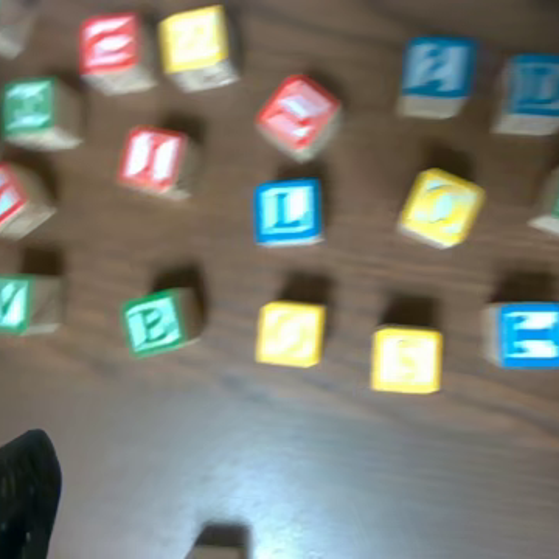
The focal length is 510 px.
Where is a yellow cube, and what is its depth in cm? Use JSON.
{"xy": [407, 347], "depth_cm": 24.9}
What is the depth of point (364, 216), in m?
0.28
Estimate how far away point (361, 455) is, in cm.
28.0
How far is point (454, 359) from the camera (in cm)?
27.5
